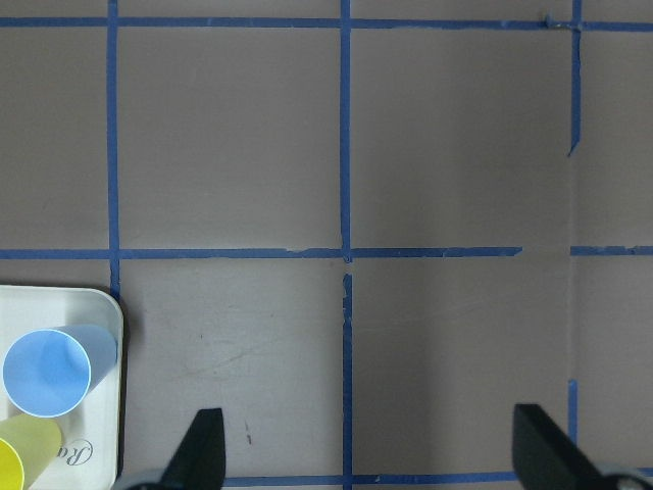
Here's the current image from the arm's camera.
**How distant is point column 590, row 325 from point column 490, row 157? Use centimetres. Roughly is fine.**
21 centimetres

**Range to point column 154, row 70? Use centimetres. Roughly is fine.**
49 centimetres

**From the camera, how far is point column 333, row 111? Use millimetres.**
494 millimetres

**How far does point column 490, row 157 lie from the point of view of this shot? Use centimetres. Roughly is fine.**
50 centimetres

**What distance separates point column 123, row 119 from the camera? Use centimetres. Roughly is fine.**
49 centimetres

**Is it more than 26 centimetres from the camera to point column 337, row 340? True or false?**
true

